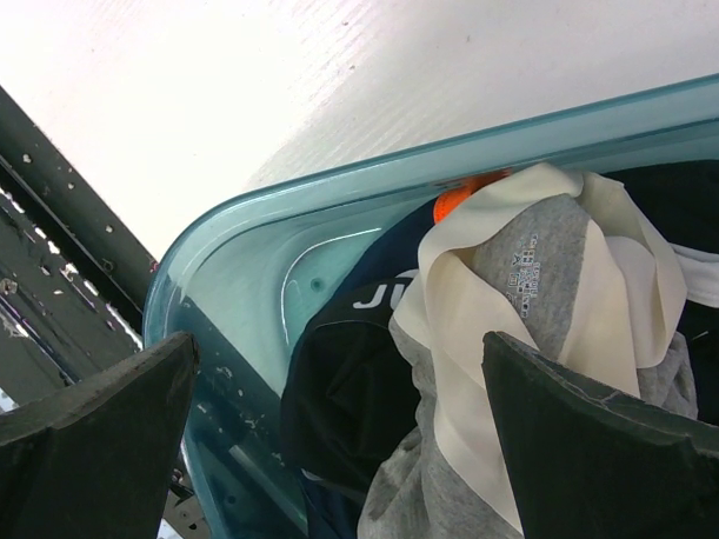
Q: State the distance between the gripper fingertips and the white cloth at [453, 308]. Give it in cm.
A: 4.5 centimeters
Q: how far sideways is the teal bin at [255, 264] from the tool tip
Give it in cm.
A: 4.8 centimeters to the left
